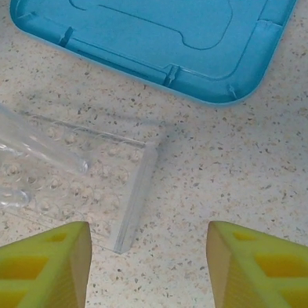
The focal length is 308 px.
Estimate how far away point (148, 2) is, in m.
0.283
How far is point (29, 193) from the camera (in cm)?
25.0
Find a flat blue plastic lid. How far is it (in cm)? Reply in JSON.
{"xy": [182, 2], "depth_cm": 27.9}
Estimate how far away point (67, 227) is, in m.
0.084
